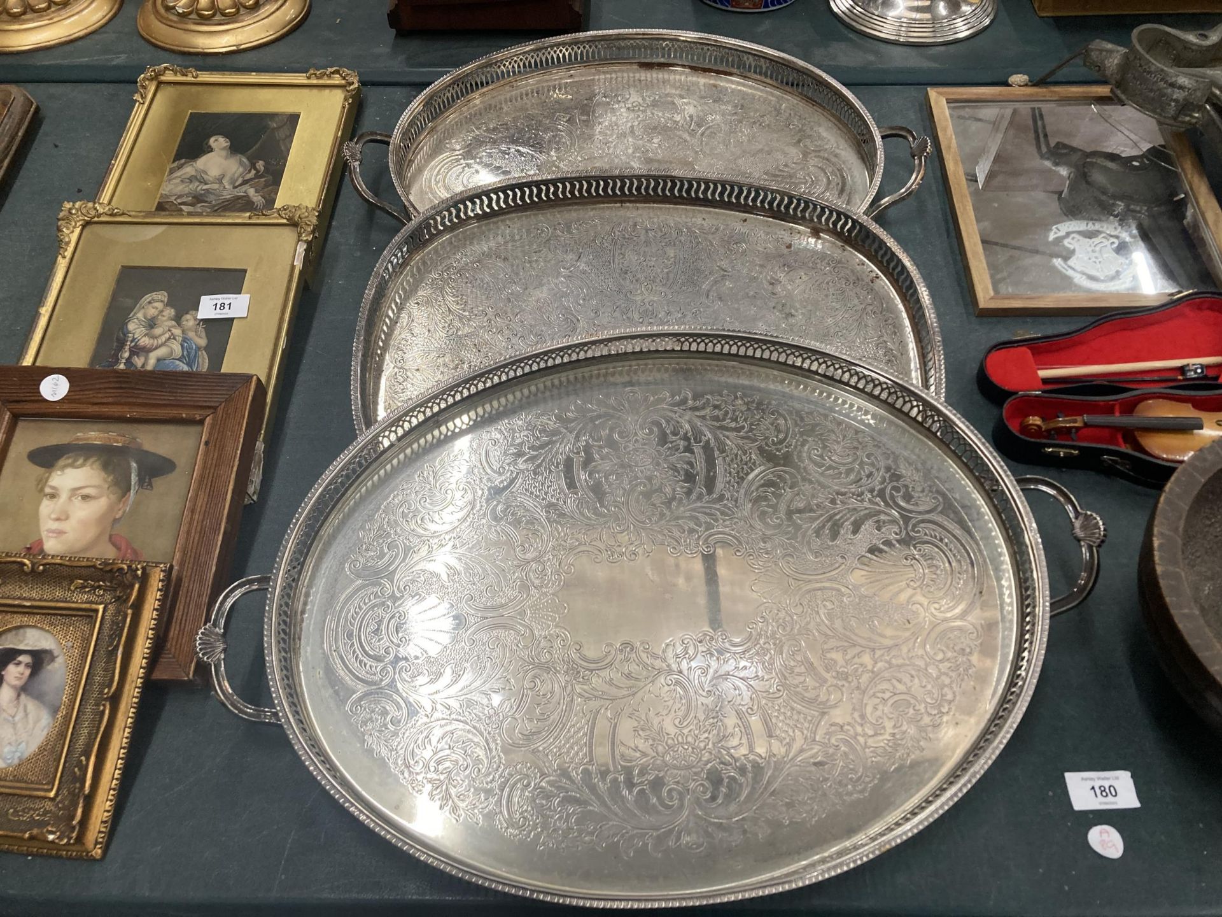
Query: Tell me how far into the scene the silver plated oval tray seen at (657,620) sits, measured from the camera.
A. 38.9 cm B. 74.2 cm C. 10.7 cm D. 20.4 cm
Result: B.
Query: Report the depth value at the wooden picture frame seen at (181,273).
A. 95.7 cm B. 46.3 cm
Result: A.
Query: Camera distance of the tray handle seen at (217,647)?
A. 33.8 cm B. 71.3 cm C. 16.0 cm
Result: B.
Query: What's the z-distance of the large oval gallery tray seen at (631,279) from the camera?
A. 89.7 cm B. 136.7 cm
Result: A.
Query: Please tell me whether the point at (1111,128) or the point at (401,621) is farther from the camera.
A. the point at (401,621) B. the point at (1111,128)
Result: B.
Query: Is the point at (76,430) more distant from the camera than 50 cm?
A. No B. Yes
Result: B.
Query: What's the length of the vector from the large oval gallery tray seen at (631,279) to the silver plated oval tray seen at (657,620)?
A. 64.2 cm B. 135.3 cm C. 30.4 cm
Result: C.
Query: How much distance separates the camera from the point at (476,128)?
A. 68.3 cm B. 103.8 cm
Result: B.
